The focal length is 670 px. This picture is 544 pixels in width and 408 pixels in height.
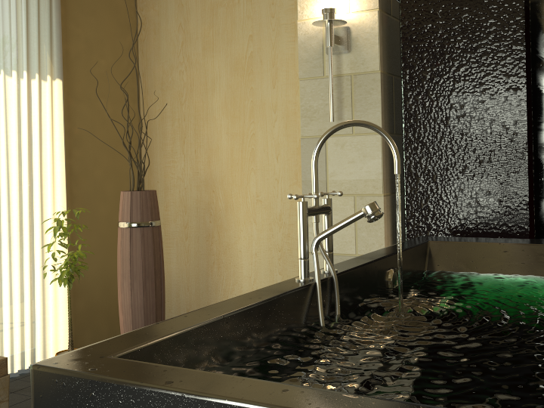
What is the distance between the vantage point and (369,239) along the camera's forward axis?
340cm

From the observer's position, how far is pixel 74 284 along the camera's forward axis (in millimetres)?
4054

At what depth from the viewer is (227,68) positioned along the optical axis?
416 cm

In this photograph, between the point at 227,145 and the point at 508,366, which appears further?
the point at 227,145

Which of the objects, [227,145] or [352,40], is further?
[227,145]

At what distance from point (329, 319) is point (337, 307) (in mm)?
74

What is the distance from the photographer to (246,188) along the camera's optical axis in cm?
414

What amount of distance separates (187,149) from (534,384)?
10.8 ft

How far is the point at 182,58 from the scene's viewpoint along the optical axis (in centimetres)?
433

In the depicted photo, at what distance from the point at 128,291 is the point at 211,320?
2.07 meters

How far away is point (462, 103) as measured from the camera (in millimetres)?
3136

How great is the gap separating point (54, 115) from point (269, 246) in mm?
1471

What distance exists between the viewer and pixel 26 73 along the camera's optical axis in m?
3.70

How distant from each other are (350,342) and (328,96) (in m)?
2.01

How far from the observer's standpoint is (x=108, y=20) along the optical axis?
14.0 feet

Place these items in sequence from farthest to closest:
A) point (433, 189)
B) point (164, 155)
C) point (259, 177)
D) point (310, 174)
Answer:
point (164, 155) → point (259, 177) → point (310, 174) → point (433, 189)

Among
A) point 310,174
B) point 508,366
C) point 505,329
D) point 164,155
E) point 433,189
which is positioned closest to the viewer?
point 508,366

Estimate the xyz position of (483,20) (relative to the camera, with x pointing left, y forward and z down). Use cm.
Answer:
(-98, 306, -85)

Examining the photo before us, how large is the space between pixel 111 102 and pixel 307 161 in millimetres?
1498

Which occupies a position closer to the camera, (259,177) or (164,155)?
(259,177)

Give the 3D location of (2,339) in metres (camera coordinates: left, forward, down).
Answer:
(1.41, 3.58, 0.71)

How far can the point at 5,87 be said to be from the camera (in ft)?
11.7

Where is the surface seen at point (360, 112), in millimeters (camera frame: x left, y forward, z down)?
(-451, 3380, -463)
